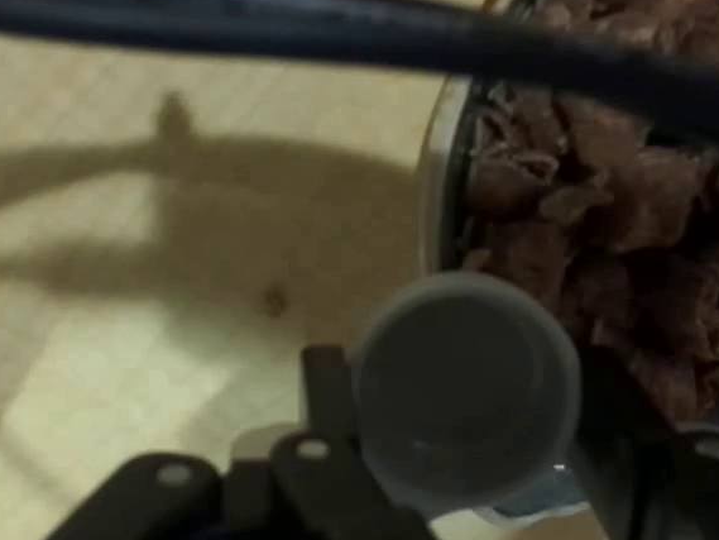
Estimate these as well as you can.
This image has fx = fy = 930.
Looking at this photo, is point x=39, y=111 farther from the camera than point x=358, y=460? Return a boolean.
true
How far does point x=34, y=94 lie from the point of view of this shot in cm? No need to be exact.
20cm
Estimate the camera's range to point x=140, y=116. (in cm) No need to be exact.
21cm
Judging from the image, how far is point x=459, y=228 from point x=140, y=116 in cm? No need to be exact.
8cm
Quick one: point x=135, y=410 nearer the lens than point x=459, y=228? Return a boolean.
false
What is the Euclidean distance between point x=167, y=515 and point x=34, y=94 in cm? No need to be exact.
12cm
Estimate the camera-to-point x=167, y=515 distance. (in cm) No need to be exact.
11cm
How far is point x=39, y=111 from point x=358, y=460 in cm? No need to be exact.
12cm
